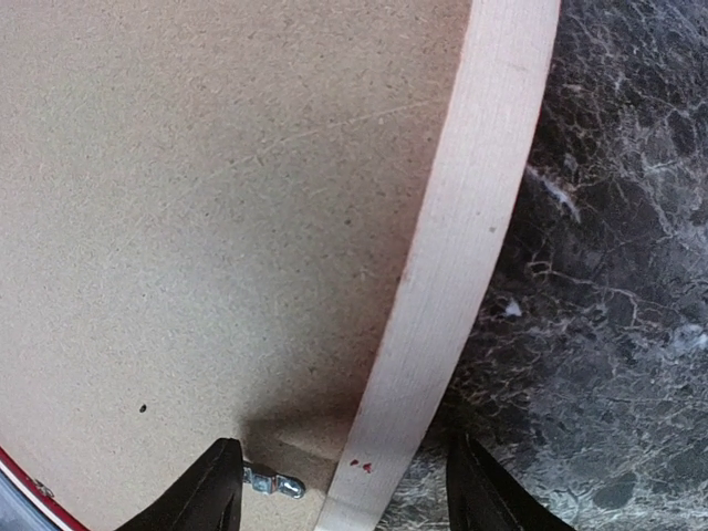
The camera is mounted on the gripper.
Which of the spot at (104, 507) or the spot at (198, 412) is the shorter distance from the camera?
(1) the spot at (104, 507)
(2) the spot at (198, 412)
2
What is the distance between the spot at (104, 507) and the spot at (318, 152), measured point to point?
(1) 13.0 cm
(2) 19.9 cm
2
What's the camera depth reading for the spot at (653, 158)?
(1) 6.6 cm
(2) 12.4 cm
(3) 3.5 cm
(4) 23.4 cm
1
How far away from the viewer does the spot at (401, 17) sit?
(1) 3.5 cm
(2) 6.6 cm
2
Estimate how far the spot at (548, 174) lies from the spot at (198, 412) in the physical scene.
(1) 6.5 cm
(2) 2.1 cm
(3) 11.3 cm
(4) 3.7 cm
3
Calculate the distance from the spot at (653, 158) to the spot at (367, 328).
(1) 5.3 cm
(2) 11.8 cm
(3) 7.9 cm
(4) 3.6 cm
3
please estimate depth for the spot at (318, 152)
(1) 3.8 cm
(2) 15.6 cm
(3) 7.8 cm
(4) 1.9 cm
3
